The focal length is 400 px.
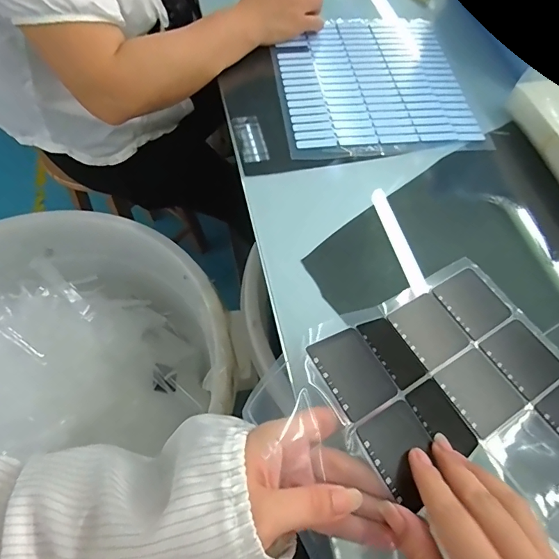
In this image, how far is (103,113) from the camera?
480 millimetres

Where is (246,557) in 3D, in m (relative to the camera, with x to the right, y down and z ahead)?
(-0.016, 0.138, 0.200)

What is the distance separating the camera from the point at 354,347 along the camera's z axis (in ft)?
0.936

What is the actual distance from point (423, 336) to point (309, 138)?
0.258 m

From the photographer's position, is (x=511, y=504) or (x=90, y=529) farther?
(x=90, y=529)

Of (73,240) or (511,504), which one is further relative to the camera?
(73,240)

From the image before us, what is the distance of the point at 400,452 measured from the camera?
0.253 meters

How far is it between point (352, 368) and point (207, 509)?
0.123 m

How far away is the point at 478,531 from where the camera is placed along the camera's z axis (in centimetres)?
19.7

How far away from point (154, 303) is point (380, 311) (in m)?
0.511

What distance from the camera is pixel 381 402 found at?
268mm

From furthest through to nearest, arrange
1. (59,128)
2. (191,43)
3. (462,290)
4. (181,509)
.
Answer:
(59,128), (191,43), (462,290), (181,509)

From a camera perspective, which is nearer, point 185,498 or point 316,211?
point 185,498

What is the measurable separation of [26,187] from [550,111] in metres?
2.082

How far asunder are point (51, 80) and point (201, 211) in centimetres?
63.2

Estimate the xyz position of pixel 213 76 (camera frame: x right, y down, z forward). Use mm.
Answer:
(-83, -256, 507)

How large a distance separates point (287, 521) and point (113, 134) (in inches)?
26.82

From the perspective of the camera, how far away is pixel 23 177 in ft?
6.088

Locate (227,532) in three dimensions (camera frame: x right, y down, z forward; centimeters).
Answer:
(-2.6, 12.5, 19.9)

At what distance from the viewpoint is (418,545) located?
0.212 meters

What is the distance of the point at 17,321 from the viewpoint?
22.80 inches

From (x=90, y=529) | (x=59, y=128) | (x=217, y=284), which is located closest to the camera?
(x=90, y=529)

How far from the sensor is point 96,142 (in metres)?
0.696
